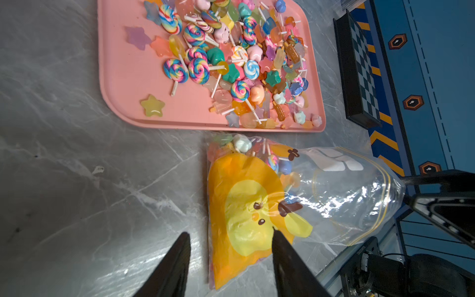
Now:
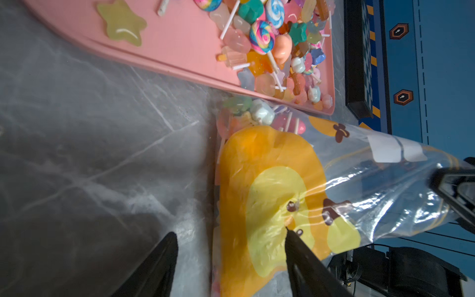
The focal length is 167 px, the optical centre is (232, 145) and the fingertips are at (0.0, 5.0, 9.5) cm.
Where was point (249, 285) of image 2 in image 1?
[232, 261]
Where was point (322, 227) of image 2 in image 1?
[279, 218]
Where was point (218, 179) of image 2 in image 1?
[208, 190]
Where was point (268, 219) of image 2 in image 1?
[239, 215]
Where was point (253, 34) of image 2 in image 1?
[233, 91]
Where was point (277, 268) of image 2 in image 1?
[257, 252]
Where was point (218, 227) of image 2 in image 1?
[210, 222]
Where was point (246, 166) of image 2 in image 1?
[224, 180]
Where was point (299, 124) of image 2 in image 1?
[269, 148]
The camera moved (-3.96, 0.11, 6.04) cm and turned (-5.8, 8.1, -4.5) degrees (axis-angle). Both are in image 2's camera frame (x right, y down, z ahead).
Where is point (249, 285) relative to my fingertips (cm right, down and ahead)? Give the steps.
Match in image 1: (232, 261)
Lens distortion: small
Without the rotation = (232, 261) rotated by (5.8, -8.1, 4.5) degrees = (201, 238)
Disparity in x = 201 − 249 = -48 px
Pixels from centre = 201 − 232 = -31 px
Depth = (focal length × move right − pixels from centre × move ahead) / disparity = (167 × (-3.96) − (-31) × 6.04) / (-48) = (-661.32 − (-187.24)) / (-48) = -474.08 / (-48) = 9.9 cm
Right of the camera ≈ 1.0 cm
Down from the camera ≈ 7.8 cm
From the fingertips = (right, down, depth) − fingertips = (1.0, 7.8, 9.9) − (0.0, 5.0, 9.5) = (1.0, 2.8, 0.4) cm
Is that point where the fingertips would close? no
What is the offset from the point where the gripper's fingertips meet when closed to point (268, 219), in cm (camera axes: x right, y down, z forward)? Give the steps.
Match in image 1: (239, 215)
Lens distortion: small
Without the rotation = (239, 215) rotated by (5.8, -8.1, 4.5) degrees = (211, 196)
Disparity in x = 211 − 268 = -57 px
Pixels from centre = 211 − 232 = -21 px
Depth = (focal length × move right − pixels from centre × move ahead) / disparity = (167 × (-3.96) − (-21) × 6.04) / (-57) = (-661.32 − (-126.84)) / (-57) = -534.48 / (-57) = 9.4 cm
Right of the camera ≈ 2.0 cm
Down from the camera ≈ 3.9 cm
From the fingertips = (right, down, depth) − fingertips = (2.0, 3.9, 9.4) − (0.0, 5.0, 9.5) = (2.0, -1.1, -0.1) cm
Is that point where the fingertips would close? maybe
